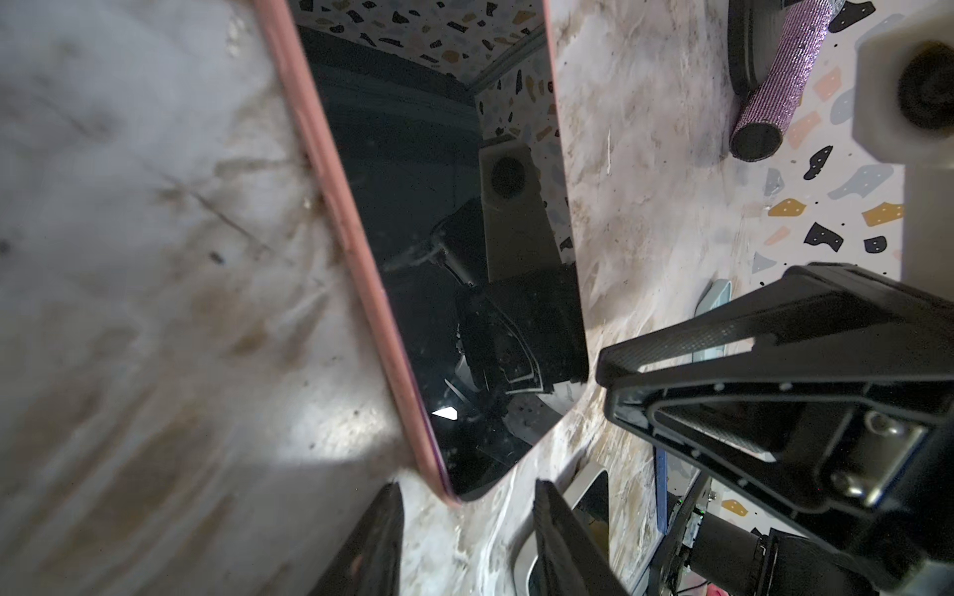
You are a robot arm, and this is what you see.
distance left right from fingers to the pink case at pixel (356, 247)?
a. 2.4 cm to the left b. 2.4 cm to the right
a. 2.4 cm to the left
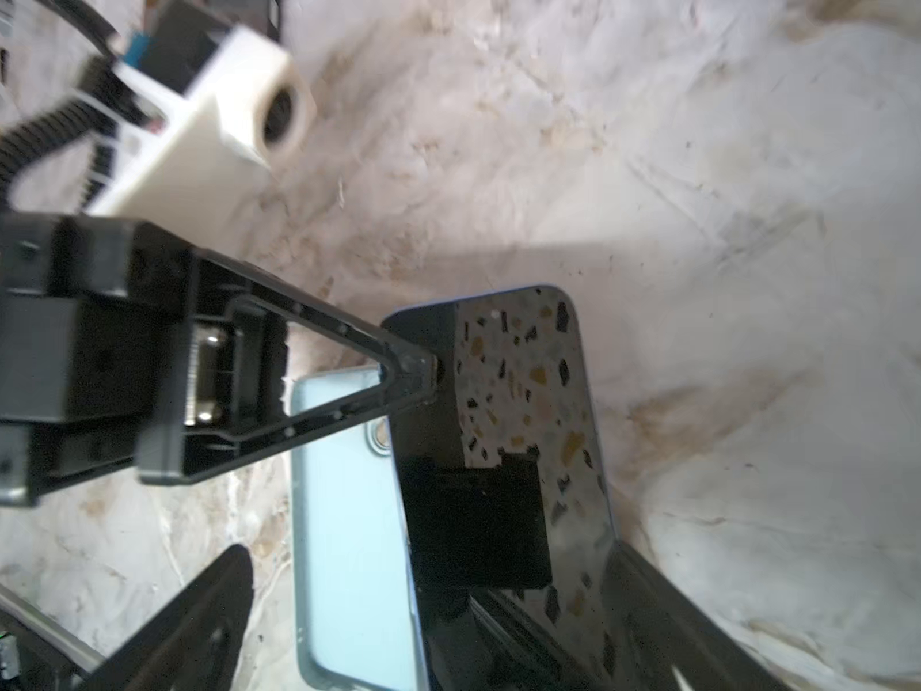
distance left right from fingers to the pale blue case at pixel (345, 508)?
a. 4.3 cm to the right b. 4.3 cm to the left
b. 4.3 cm to the left
